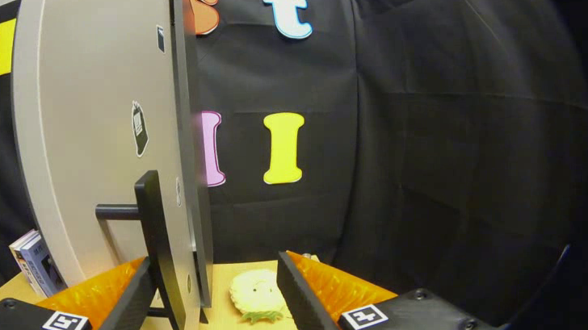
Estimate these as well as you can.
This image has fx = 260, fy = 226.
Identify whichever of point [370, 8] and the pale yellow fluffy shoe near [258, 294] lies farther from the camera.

point [370, 8]

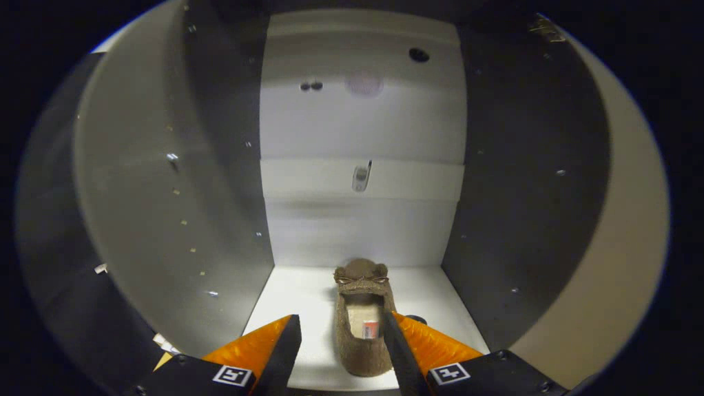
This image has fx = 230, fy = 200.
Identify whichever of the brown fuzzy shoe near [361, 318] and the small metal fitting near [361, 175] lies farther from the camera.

small metal fitting

